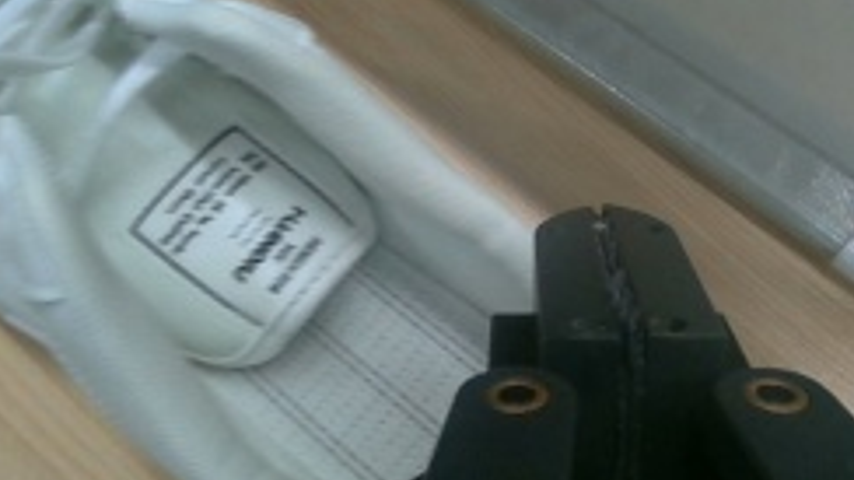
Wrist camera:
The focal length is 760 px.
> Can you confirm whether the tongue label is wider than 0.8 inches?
yep
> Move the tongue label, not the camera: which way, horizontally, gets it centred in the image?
right
